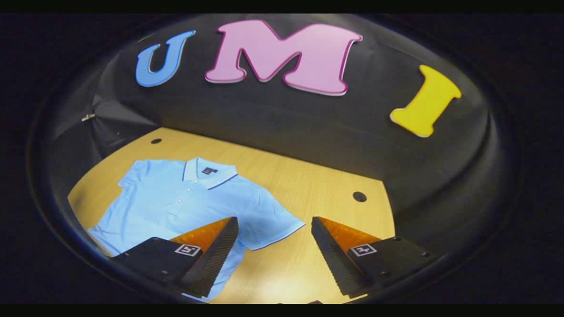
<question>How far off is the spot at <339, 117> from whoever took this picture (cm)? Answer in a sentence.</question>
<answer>I'd say 36.3 centimeters.</answer>
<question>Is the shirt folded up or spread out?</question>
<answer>The shirt is spread out flat on the table.</answer>
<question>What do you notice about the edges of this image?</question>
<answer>Dark, with a curved fisheye border.</answer>
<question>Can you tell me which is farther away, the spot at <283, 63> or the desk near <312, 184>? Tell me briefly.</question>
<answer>The desk near <312, 184>, by depth.</answer>
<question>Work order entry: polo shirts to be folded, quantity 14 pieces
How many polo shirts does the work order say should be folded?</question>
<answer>The work order says 14 pieces should be folded.</answer>
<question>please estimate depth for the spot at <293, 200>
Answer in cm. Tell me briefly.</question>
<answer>Looks like 37.0 centimeters.</answer>
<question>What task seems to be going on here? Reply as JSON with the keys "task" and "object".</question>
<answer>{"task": "handling or folding a garment", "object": "shirt"}</answer>
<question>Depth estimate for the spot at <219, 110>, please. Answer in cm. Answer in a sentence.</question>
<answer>I'd say 42.0 centimeters.</answer>
